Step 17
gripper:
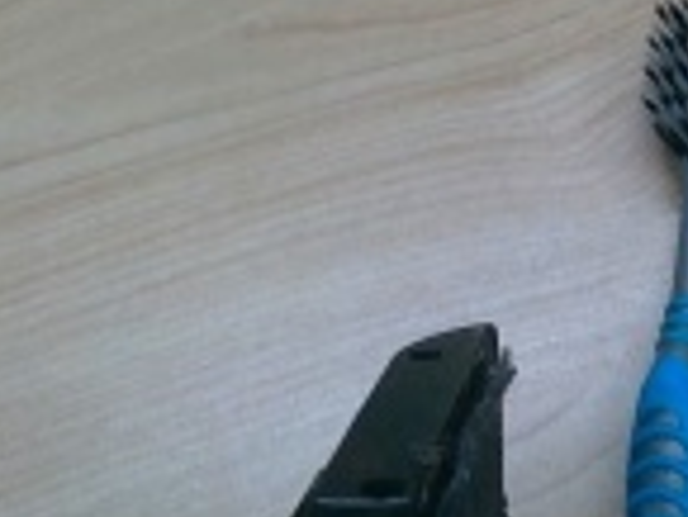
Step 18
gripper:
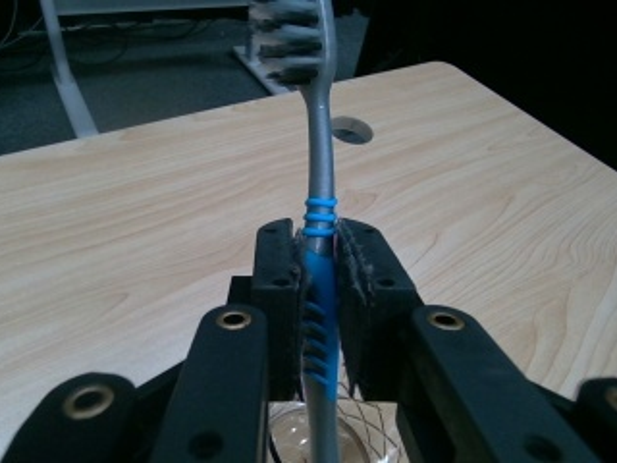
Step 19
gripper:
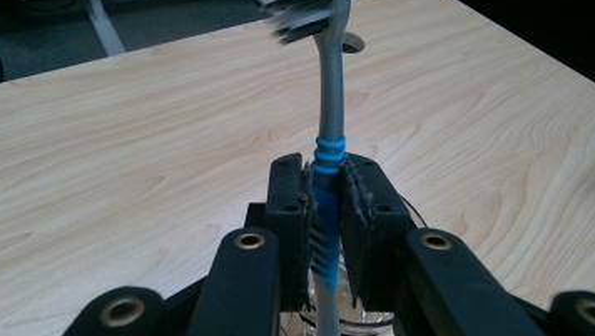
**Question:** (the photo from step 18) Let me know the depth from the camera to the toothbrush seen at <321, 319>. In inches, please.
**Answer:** 3.9 inches

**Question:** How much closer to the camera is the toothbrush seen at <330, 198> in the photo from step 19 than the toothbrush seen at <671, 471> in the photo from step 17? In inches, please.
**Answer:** 1.7 inches

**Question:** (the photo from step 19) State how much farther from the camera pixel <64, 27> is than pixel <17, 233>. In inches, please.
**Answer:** 48.6 inches

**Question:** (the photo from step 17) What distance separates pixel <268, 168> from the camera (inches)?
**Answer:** 8.0 inches

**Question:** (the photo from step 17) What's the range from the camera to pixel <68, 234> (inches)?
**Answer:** 8.2 inches

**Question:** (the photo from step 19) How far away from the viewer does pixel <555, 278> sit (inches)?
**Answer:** 11.3 inches

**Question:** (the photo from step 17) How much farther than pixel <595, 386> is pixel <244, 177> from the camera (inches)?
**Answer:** 1.4 inches

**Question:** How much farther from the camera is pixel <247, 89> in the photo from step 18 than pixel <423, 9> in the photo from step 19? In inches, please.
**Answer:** 47.9 inches

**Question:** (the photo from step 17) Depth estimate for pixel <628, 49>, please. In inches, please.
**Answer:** 7.6 inches

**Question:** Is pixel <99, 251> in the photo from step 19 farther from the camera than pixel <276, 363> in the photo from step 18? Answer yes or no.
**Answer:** yes

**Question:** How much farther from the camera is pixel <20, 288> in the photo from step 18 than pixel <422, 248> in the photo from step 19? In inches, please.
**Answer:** 7.3 inches

